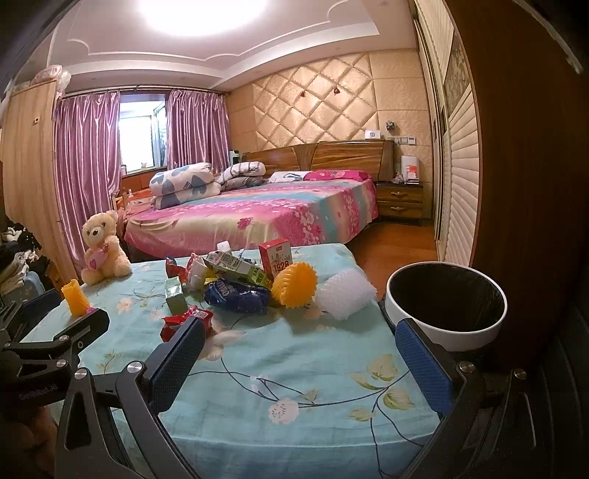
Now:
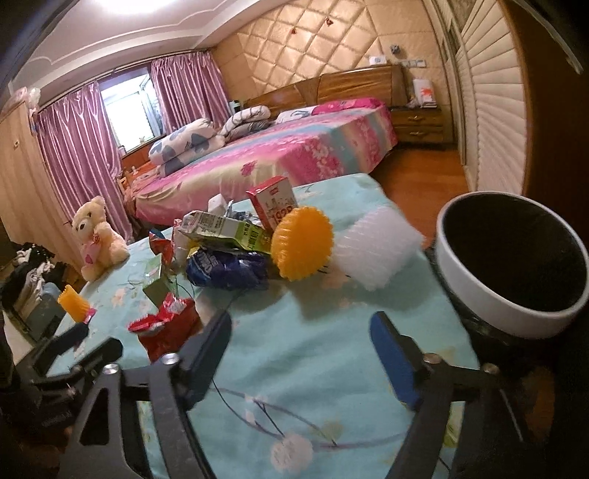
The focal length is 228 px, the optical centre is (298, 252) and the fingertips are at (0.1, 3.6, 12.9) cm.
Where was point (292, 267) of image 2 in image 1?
[290, 299]
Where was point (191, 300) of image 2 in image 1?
[211, 312]
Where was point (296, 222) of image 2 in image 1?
[295, 271]
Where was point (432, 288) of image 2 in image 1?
[379, 322]
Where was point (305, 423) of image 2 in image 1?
[294, 391]
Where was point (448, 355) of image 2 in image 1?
[387, 358]
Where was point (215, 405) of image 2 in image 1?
[227, 383]
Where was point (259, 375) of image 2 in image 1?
[261, 363]
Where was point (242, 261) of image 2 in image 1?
[253, 291]
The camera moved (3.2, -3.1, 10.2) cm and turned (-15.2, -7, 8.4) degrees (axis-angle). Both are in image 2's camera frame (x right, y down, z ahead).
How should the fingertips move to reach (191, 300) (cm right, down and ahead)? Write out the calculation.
Match in image 1: (211, 312)
Lens distortion: small
With the camera's turn undone = (211, 312) rotated by (15.2, 7, -8.4) degrees = (249, 258)
Parallax in x = 249 − 191 = 58 px
Pixels from centre = 249 − 298 = -49 px
Depth = (focal length × move right − pixels from centre × move ahead) ÷ parallax = (228 × 3.2 − (-49) × 10.2) ÷ 58 = (729.6 − (-499.8)) ÷ 58 = 1229.4 ÷ 58 = 21.2 cm
Right of the camera ≈ -11.0 cm
Down from the camera ≈ 4.9 cm
Offset = (right, down, depth) − fingertips = (-11.0, 4.9, 21.2) − (0.1, 3.6, 12.9) = (-11.1, 1.3, 8.3) cm
Is that point where the fingertips would close? no
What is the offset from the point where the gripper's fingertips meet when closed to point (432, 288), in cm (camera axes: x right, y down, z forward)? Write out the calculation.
Match in image 1: (379, 322)
Lens distortion: large, but it has little effect on this depth
With the camera's turn undone = (379, 322) rotated by (15.2, 7, -8.4) degrees = (413, 247)
Parallax in y = 247 − 288 = -41 px
Pixels from centre = 247 − 252 = -5 px
Depth = (focal length × move down − pixels from centre × move ahead) ÷ parallax = (228 × (-3.1) − (-5) × 10.2) ÷ (-41) = (-706.8 − (-51)) ÷ (-41) = -655.8 ÷ (-41) = 16.0 cm
Right of the camera ≈ 10.8 cm
Down from the camera ≈ 2.9 cm
Offset = (right, down, depth) − fingertips = (10.8, 2.9, 16.0) − (0.1, 3.6, 12.9) = (10.7, -0.7, 3.1) cm
Is that point where the fingertips would close? no
